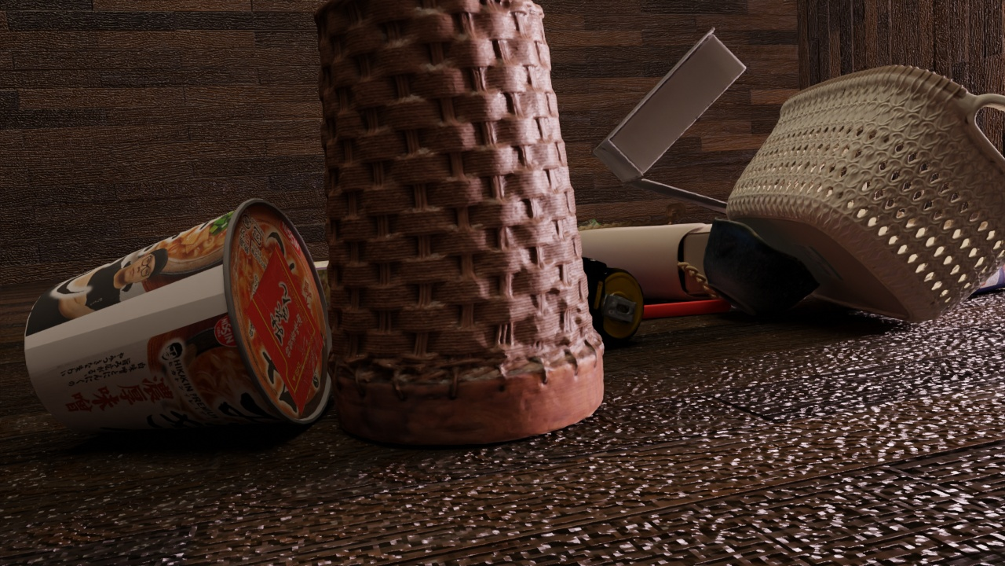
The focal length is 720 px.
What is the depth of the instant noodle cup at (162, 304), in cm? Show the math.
Opposite edges: (24, 329), (330, 329)
Real span: about 16.7 cm
Span in pixels = 330 - 24 = 306 px
Distance = focal length * real span / span in pixels = 720 * 16.7 / 306 = 39.3 cm
